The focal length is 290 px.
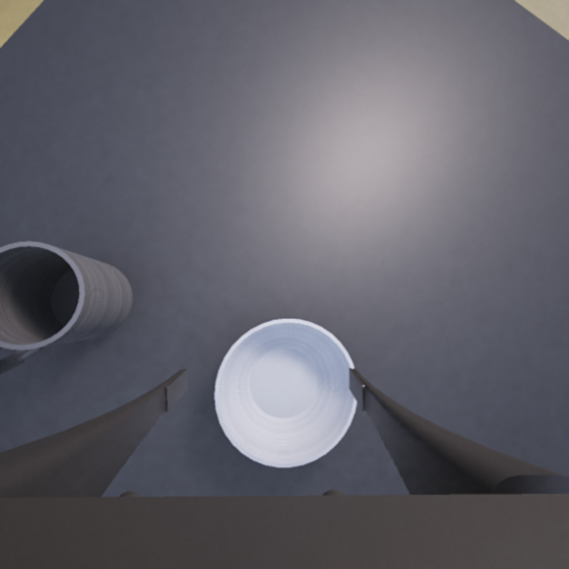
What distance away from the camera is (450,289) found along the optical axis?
11.71 inches

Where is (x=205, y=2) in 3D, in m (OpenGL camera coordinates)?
(-0.080, 0.286, -0.292)

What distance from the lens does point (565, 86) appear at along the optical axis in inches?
13.34

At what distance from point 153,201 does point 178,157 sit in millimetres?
48

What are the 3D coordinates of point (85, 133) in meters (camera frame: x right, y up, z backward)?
(-0.184, 0.139, -0.266)

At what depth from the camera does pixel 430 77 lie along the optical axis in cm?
31.7

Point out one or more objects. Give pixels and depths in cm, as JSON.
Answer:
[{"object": "bowl", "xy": [285, 393], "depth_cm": 26.3}, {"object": "mug", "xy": [54, 299], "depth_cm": 24.7}]

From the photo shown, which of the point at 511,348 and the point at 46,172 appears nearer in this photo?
the point at 46,172

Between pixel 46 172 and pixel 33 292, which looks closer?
pixel 33 292

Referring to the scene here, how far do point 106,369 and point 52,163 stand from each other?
192 mm

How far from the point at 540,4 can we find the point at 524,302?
74.90 inches

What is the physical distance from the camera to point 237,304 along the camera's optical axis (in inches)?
10.60

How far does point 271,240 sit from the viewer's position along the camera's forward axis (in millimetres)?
279

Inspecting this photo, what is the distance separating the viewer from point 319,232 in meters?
0.285

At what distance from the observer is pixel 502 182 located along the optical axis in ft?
1.039

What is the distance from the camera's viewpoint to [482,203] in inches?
12.25

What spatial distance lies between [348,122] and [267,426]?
30.8cm

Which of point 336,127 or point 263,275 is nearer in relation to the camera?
point 263,275
